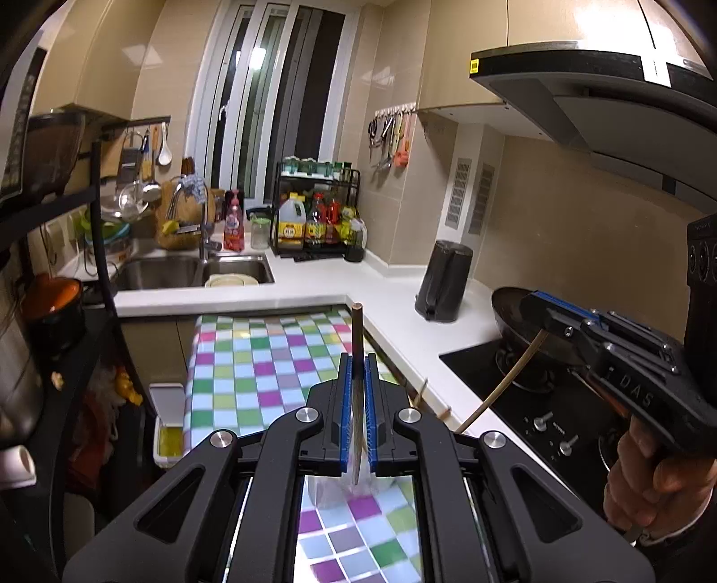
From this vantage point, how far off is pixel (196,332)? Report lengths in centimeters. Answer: 69 cm or so.
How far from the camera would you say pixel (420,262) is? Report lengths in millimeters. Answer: The camera is 1187 mm from pixel (420,262).
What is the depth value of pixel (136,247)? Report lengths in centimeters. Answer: 100 cm or so.
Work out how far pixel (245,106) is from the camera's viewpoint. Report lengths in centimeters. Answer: The camera is 107 cm from pixel (245,106).
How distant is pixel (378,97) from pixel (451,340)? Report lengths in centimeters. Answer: Roughly 115 cm.
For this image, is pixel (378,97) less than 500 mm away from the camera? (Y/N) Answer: N.
